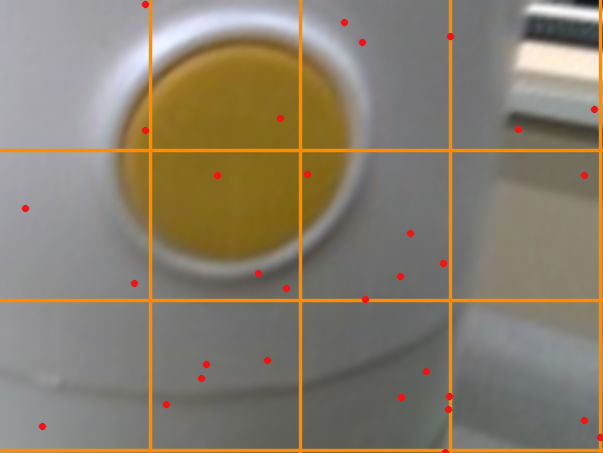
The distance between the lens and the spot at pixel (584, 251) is 149 cm.
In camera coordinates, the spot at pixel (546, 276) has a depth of 152 cm.
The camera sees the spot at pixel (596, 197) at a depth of 146 cm.
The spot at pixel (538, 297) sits 154 cm from the camera.
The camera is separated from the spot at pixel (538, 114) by 144 cm.
